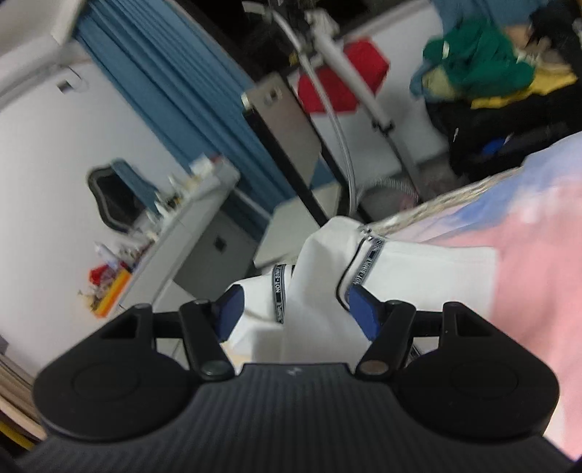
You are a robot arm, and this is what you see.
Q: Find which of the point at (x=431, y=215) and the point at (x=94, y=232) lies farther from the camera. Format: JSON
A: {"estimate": "point at (x=94, y=232)"}
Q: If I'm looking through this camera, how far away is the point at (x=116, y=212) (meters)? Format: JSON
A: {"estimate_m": 1.62}
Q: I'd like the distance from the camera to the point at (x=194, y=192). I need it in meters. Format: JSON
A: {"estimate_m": 1.57}
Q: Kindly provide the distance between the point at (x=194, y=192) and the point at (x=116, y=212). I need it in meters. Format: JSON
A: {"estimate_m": 0.66}
